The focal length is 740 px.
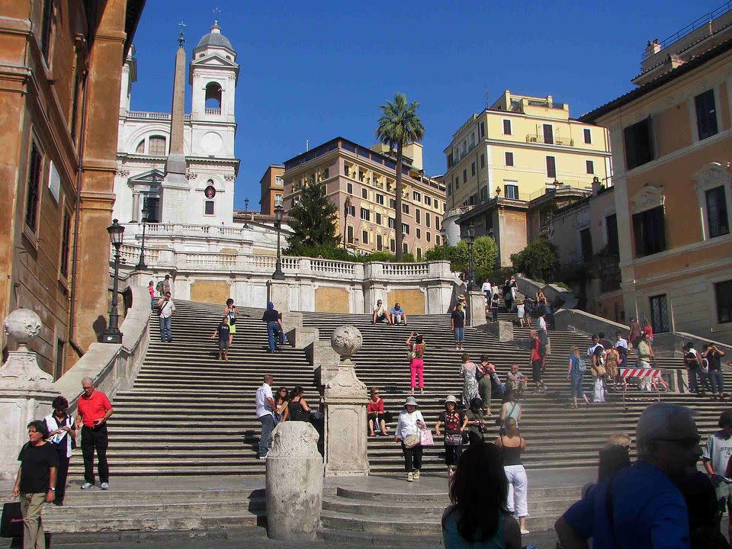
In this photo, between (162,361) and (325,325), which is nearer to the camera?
(162,361)

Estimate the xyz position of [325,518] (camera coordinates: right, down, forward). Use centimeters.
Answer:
(-56, 335, 1015)

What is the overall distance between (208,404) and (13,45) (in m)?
8.45

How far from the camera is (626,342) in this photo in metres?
24.8

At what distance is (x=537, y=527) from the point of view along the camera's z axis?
1037cm

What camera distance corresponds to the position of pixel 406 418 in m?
12.7

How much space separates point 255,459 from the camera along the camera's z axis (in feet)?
47.3

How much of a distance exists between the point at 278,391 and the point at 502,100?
65.2 metres

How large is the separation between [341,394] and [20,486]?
6067mm

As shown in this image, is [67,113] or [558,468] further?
[67,113]

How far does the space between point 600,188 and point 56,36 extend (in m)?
35.6

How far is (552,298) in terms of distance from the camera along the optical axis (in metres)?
40.8

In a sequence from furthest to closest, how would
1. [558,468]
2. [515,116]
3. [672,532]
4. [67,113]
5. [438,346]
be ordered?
[515,116] → [438,346] → [67,113] → [558,468] → [672,532]

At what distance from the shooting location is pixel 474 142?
7038 cm

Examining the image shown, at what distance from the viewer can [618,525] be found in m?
3.31

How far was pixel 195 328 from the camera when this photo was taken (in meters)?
25.0

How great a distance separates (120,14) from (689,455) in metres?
24.3

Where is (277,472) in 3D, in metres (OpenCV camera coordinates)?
(-1.18, 2.62, 9.77)

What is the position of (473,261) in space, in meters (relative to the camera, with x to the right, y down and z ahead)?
(7.56, -0.93, 51.75)

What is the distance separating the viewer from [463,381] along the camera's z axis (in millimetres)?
18359

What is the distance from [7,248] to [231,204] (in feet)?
205

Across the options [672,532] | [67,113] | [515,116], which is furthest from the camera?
[515,116]

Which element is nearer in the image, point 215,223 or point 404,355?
point 404,355
